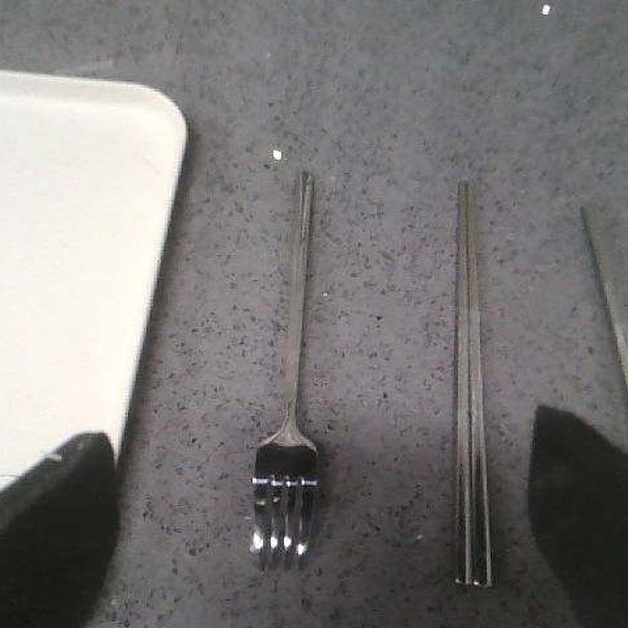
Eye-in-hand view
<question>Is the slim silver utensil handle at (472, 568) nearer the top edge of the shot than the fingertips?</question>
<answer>No.</answer>
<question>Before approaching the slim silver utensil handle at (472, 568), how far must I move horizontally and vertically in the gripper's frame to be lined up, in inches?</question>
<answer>To center the slim silver utensil handle at (472, 568) on the tool axis, the gripper moves 2.2 in to the right and 4.3 in down.</answer>
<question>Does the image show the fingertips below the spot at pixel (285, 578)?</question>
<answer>No.</answer>
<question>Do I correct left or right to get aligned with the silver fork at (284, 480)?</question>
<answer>That's left.</answer>
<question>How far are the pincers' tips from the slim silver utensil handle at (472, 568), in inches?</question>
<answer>The slim silver utensil handle at (472, 568) is 6.1 in away.</answer>
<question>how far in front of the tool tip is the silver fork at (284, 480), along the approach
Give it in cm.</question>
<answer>10.9 cm ahead.</answer>
